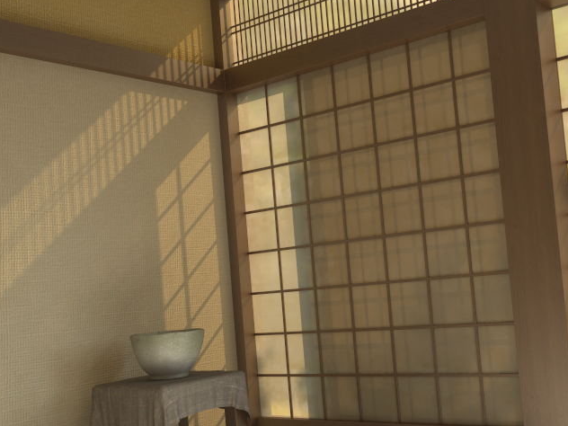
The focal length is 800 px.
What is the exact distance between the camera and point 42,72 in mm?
4136

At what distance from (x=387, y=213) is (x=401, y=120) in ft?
1.64

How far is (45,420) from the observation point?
389 cm

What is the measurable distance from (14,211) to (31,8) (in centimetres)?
104

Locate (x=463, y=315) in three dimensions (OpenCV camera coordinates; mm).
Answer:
(904, 519, 3951)

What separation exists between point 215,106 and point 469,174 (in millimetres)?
1783

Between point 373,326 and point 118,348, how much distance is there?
1.36 meters

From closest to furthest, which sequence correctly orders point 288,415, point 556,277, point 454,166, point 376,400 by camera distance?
point 556,277 < point 454,166 < point 376,400 < point 288,415

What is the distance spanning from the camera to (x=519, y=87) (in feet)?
12.1

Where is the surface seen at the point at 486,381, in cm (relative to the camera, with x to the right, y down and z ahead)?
(100, 83, 386)

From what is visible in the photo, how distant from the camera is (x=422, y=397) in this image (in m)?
4.10

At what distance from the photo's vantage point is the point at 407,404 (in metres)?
4.16

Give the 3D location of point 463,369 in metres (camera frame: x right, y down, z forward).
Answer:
(0.91, 0.79, 3.95)

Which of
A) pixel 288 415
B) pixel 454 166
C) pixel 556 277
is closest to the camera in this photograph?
pixel 556 277

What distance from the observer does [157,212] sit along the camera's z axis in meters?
4.57

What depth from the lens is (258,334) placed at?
16.0 ft

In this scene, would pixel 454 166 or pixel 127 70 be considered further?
pixel 127 70

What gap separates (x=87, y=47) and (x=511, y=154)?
7.35 ft

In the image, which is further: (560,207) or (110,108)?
(110,108)

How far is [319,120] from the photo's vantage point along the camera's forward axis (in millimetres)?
4606

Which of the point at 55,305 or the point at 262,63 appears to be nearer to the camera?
the point at 55,305

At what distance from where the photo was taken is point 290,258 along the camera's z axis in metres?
4.73

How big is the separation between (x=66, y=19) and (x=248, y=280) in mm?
1800
